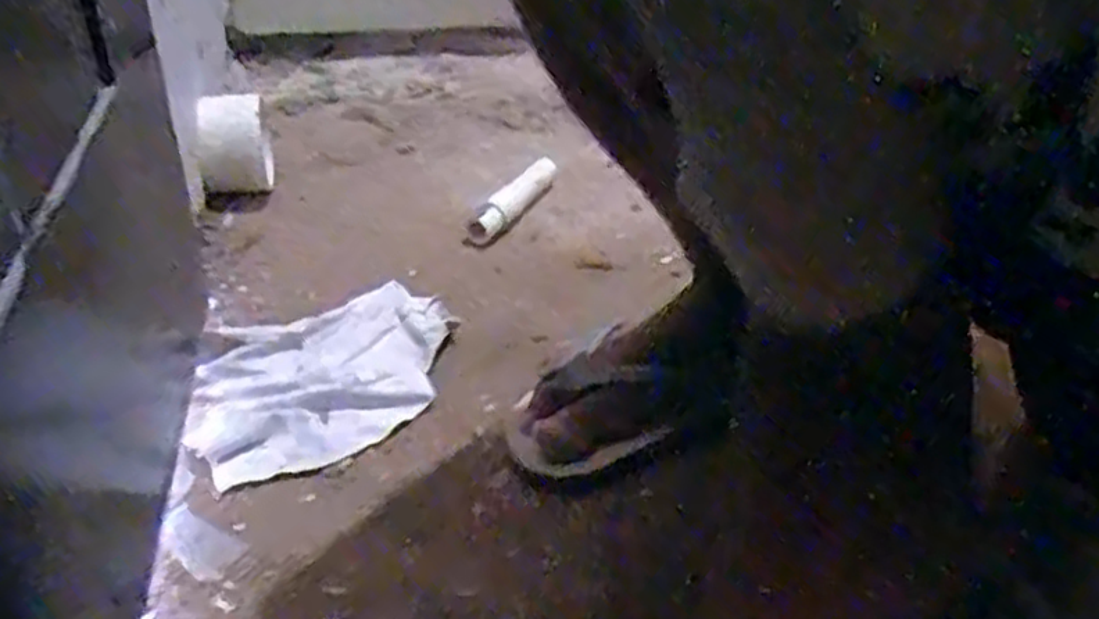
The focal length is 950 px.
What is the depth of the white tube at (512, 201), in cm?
90.1
